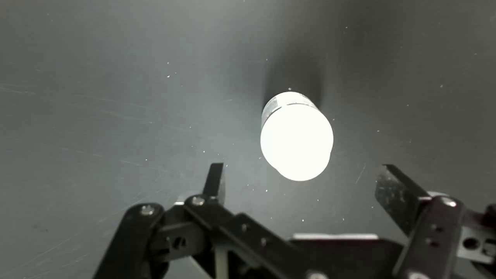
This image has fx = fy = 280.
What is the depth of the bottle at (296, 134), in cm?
21.1
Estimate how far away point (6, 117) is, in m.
0.30
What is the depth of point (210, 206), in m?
0.11
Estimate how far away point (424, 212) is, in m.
0.10
